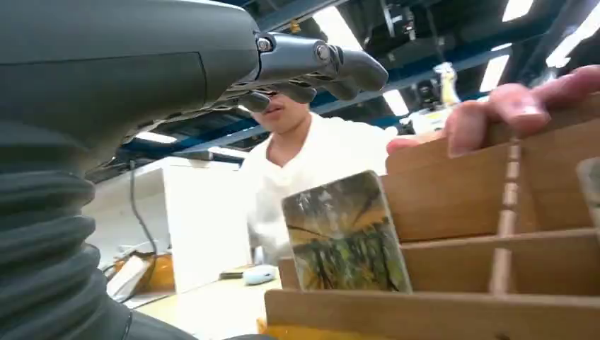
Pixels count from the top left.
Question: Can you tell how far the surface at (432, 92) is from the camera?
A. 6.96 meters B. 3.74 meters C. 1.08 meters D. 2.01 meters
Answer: D. 2.01 meters

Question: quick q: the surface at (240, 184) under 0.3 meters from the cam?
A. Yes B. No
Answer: B. No

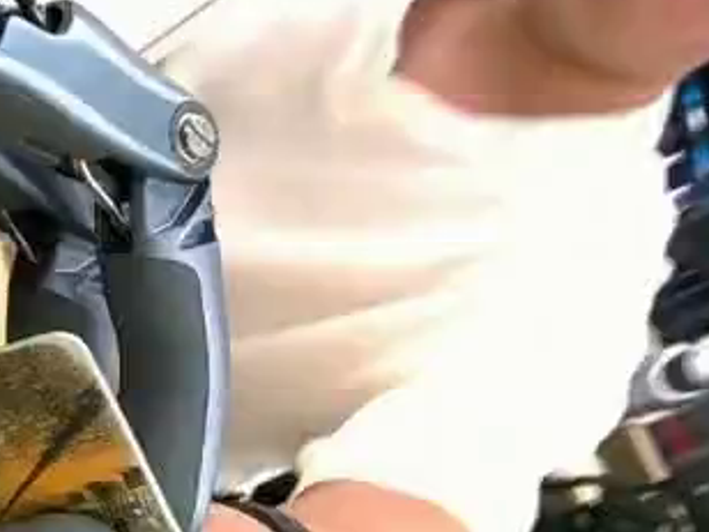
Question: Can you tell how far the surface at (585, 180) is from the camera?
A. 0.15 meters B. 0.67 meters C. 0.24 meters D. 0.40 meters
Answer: B. 0.67 meters

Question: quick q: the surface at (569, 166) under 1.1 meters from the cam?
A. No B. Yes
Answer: B. Yes

